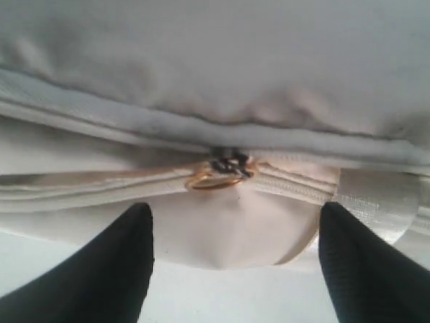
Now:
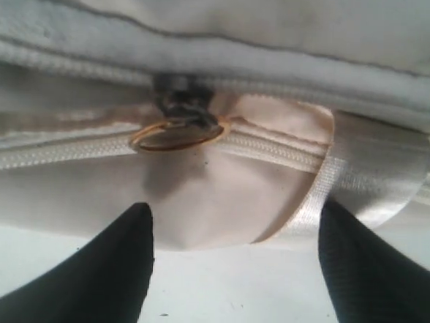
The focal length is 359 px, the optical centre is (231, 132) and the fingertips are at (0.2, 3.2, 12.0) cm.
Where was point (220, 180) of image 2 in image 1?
[249, 211]
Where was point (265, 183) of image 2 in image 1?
[287, 214]
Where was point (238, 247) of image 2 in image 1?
[265, 269]
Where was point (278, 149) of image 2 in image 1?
[297, 187]
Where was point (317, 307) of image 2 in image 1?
out of view
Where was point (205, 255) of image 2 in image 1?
[237, 277]
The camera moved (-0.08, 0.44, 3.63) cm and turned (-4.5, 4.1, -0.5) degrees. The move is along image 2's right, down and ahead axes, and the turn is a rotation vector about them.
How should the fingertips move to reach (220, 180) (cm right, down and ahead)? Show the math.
Match in image 1: (249, 211)
Lens distortion: small
Without the rotation = (249, 211) rotated by (4.5, -4.1, 0.5) degrees = (223, 182)
Disparity in x = 223 − 220 = 3 px, too small to triangulate
Depth ≈ 12.5 cm
Right of the camera = (x − centre x) × depth / focal length = (220 − 231) × 12.5 / 359 = -0.4 cm
Down from the camera = (y − centre y) × depth / focal length = (180 − 132) × 12.5 / 359 = 1.7 cm
From the fingertips = (right, down, depth) − fingertips = (-0.4, 1.7, 12.5) − (0.2, 3.2, 12.0) = (-0.6, -1.5, 0.5) cm
Is that point where the fingertips would close? maybe
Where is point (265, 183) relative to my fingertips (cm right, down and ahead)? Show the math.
Match in image 1: (287, 214)
Lens distortion: small
Without the rotation = (287, 214) rotated by (4.5, -4.1, 0.5) degrees = (260, 185)
Disparity in x = 260 − 265 = -5 px, too small to triangulate
Depth ≈ 12.8 cm
Right of the camera = (x − centre x) × depth / focal length = (265 − 231) × 12.8 / 359 = 1.2 cm
Down from the camera = (y − centre y) × depth / focal length = (183 − 132) × 12.8 / 359 = 1.8 cm
From the fingertips = (right, down, depth) − fingertips = (1.2, 1.8, 12.8) − (0.2, 3.2, 12.0) = (1.0, -1.4, 0.8) cm
Is that point where the fingertips would close? maybe
